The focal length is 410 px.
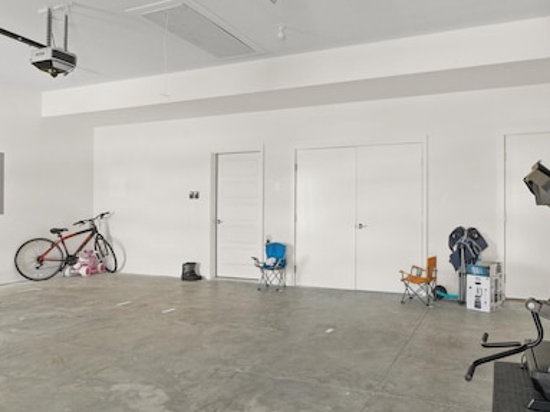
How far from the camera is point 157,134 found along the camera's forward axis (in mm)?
7550

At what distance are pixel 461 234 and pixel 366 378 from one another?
9.31 ft

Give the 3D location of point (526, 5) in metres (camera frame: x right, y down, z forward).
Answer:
(2.34, -1.87, 3.52)

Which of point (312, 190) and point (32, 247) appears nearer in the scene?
point (312, 190)

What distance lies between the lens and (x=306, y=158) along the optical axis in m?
6.16

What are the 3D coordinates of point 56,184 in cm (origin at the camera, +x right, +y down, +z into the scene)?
(-380, -39, 755)

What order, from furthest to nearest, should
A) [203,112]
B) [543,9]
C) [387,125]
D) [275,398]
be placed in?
[203,112] > [387,125] > [543,9] > [275,398]

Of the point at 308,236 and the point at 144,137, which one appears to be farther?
the point at 144,137

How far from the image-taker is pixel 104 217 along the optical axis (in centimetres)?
803

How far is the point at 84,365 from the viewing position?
3392 mm

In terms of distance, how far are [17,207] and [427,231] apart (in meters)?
6.43

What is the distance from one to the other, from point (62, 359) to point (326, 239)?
3612mm

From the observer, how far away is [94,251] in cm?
784

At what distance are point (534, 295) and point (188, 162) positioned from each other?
5615 mm

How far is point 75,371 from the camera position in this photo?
328 cm

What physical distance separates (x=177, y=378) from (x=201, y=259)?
412 cm

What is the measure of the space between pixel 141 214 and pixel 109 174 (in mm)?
1087

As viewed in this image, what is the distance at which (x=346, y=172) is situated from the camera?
586 centimetres

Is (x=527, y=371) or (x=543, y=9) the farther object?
(x=543, y=9)

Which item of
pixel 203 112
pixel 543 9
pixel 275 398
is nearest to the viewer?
pixel 275 398

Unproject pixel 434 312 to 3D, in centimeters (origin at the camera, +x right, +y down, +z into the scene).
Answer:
(186, 123, 461)

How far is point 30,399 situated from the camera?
2.84m

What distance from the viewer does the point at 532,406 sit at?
2.36m
